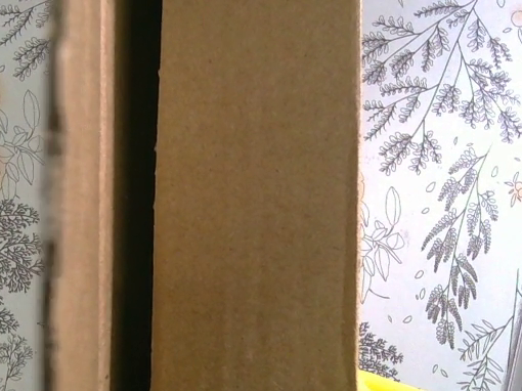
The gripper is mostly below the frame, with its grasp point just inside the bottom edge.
fingertip offset to the cardboard at (255,360) (millimetres; use signs: + is right and down and forward):
(5, -26, -19)
